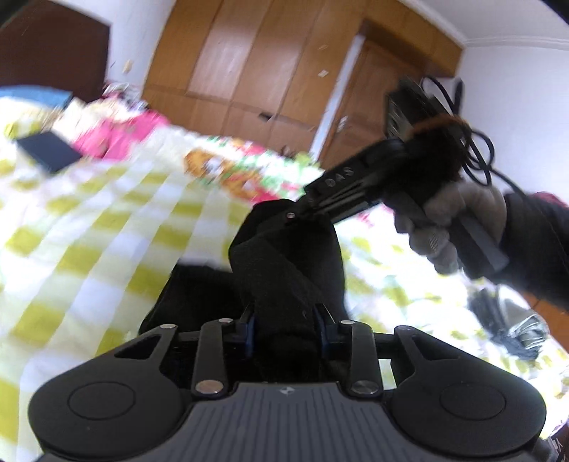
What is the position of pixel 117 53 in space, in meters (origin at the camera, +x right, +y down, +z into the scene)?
(-1.110, -1.271, 1.103)

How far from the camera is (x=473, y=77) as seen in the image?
1.911 m

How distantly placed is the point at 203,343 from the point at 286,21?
2563 millimetres

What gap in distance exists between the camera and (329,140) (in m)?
2.834

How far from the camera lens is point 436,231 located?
19.2 centimetres

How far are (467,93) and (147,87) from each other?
3.224 meters

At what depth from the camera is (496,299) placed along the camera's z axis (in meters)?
0.560

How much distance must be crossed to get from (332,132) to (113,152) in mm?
2612

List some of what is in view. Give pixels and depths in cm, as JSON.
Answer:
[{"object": "bed", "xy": [89, 227], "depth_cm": 32.0}]

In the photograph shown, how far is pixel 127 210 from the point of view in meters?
0.397

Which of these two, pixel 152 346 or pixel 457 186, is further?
pixel 457 186

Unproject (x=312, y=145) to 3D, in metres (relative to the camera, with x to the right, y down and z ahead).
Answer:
(0.228, -0.945, 2.330)

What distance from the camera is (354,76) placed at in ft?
8.139

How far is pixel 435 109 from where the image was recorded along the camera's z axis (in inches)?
7.01

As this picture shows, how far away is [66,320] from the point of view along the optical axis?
0.195 meters

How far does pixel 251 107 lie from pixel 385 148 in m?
2.232

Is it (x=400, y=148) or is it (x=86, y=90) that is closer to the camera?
(x=400, y=148)
